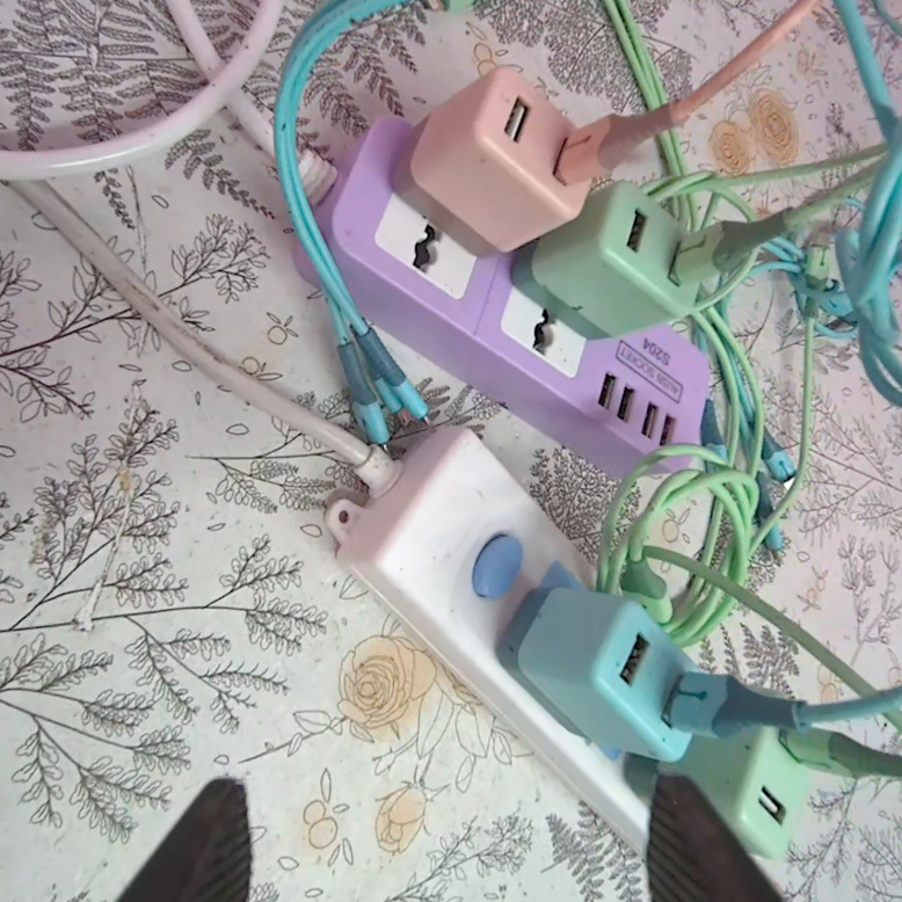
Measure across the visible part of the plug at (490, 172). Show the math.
Real size ≈ 4.7 cm
Edges: (430, 214), (567, 119)
Apparent size = √((567 − 430)² + (214 − 119)²) = 167 px
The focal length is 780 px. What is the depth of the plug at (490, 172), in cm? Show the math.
Depth = focal length × real size / apparent size = 780 × 4.7 / 167 = 22.0 cm
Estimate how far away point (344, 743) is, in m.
0.239
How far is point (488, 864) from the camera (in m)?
0.258
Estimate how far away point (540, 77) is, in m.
0.321
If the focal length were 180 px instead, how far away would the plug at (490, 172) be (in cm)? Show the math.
Depth = focal length × real size / apparent size = 180 × 4.7 / 167 = 5.1 cm
